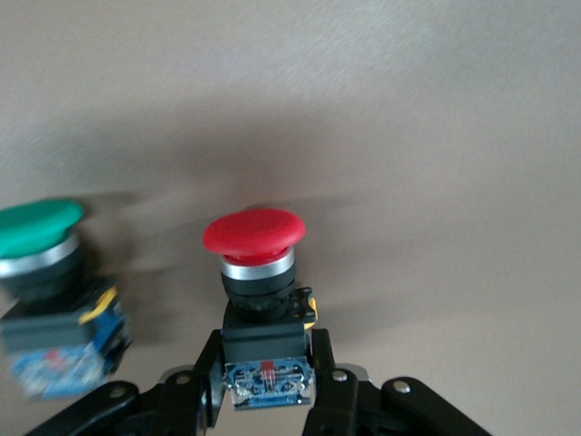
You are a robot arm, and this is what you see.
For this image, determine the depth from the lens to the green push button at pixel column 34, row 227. 5.1 in
